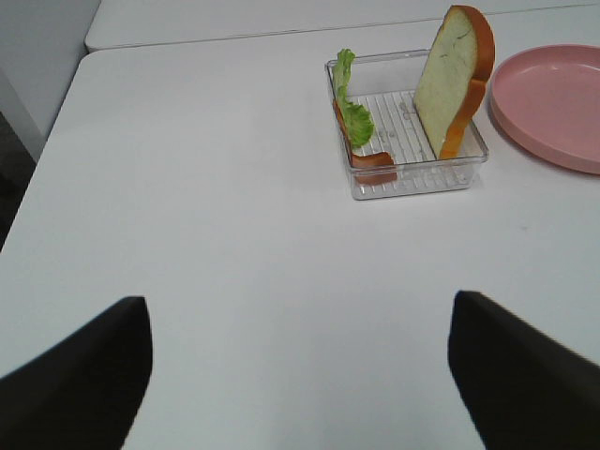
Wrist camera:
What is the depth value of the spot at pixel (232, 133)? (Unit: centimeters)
54.8 centimeters
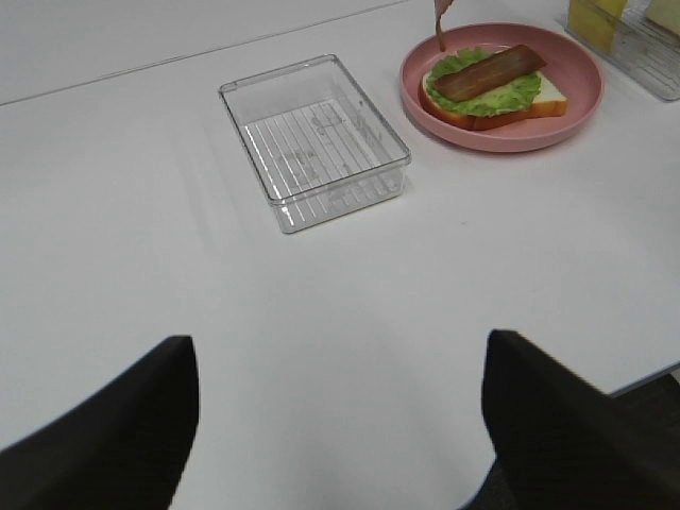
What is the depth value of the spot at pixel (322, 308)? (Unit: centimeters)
42.0 centimeters
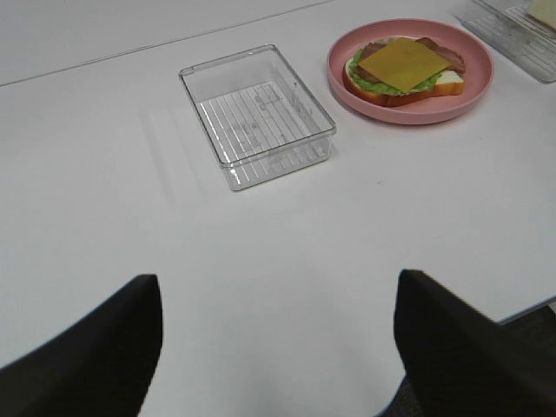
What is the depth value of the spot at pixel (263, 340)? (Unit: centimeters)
36.3 centimeters
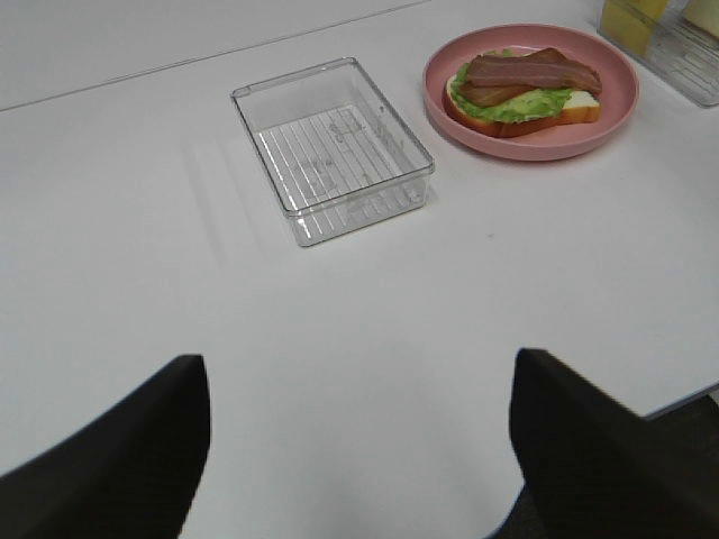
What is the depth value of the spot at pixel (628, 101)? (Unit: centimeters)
53.5 centimeters
